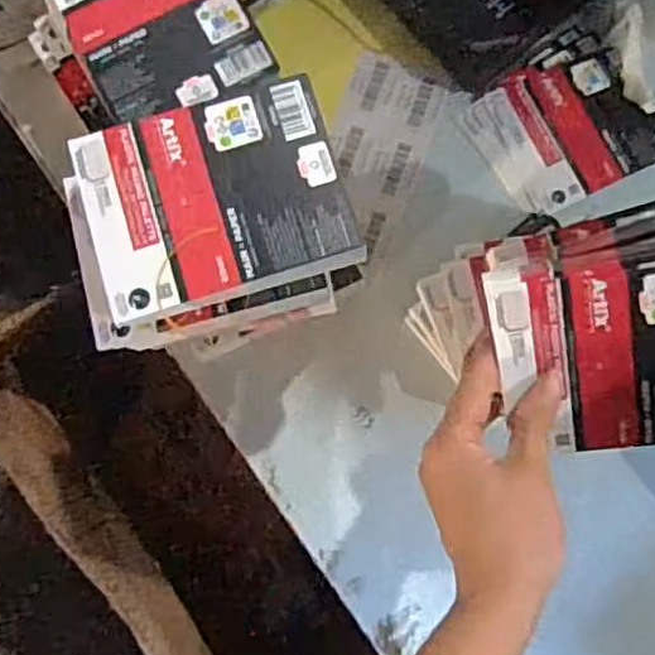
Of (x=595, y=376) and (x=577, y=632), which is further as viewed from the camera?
(x=577, y=632)

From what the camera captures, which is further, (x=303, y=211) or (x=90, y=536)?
(x=90, y=536)

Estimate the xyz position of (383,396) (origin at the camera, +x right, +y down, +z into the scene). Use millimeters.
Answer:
(41, 49, 594)

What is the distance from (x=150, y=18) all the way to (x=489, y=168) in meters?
0.285

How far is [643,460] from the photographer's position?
582mm

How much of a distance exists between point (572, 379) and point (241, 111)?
21.8 centimetres

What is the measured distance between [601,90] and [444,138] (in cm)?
12.9

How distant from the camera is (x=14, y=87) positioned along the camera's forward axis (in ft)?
1.966

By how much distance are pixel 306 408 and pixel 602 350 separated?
25.1 cm

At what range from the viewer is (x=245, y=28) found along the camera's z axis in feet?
1.479

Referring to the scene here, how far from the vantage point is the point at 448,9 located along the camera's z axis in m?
0.592

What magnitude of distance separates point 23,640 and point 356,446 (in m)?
0.822

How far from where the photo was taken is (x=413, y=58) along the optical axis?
2.004 ft

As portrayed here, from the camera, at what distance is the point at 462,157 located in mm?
606

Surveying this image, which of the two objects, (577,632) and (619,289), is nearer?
(619,289)

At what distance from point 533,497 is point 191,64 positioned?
299mm

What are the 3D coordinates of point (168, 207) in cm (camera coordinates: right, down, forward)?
(-8.1, -6.1, 39.4)

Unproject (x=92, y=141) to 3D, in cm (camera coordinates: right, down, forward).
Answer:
(-12.1, -9.6, 39.6)

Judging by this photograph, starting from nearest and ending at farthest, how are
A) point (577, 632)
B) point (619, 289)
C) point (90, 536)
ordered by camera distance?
point (619, 289) < point (577, 632) < point (90, 536)

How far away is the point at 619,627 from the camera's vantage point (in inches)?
22.68

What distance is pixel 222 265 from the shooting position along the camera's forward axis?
392 millimetres

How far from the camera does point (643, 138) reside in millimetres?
596

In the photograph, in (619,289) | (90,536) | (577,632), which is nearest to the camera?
(619,289)
